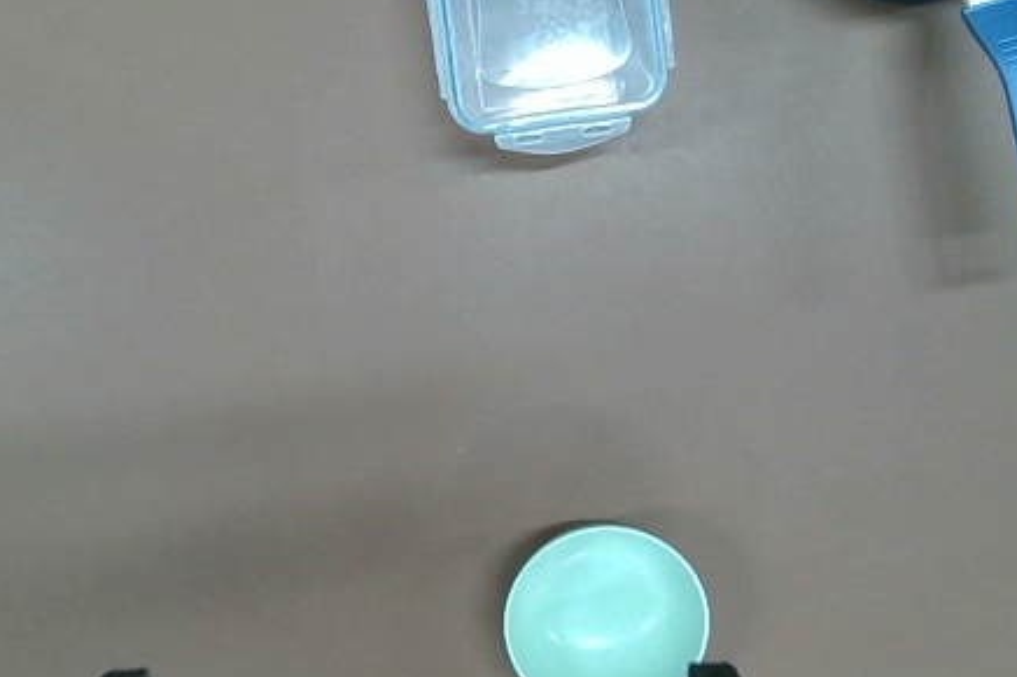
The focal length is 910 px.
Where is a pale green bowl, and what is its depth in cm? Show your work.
Position in the image: (607, 608)
Endpoints: (505, 623), (707, 623)
Apparent size = 707 − 505 = 202 px
Actual size ≈ 13.8 cm
Depth = focal length × actual size / apparent size = 910 × 13.8 / 202 = 62.2 cm
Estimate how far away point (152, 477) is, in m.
0.64
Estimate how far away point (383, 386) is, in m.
0.63
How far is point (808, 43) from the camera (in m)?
0.59
